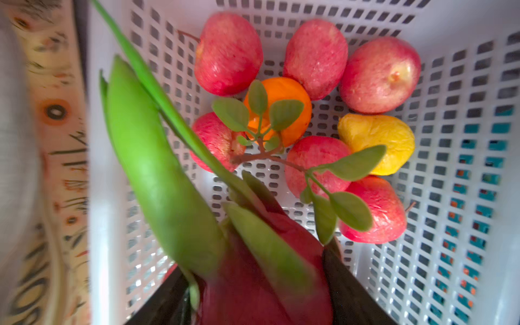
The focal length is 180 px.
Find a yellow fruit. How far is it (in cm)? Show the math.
Pixel: (363, 131)
Edge pixels: (359, 115), (402, 164)
Apparent span = √((402 − 359)² + (164 − 115)²) = 65 px
Physical span ≈ 5.3 cm
Distance from the camera = focal length × physical span ÷ apparent span = 180 × 5.3 ÷ 65 = 14.7 cm
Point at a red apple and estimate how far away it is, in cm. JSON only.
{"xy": [380, 79], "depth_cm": 14.6}
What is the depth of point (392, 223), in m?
0.149
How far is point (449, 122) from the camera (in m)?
0.144
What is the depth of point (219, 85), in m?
0.153
